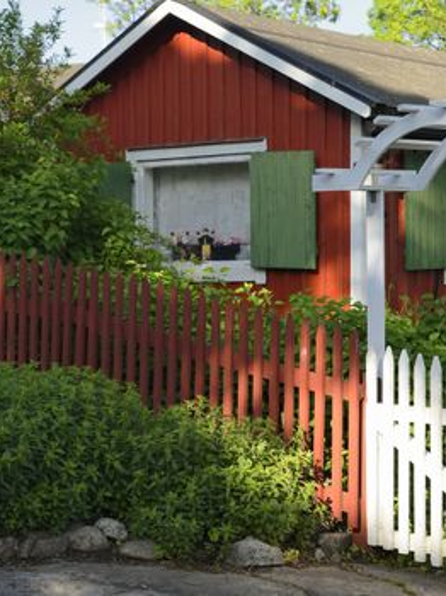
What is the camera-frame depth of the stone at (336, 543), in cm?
724.6
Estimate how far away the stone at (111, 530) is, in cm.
693.0
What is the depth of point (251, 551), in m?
6.852
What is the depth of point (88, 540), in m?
6.875
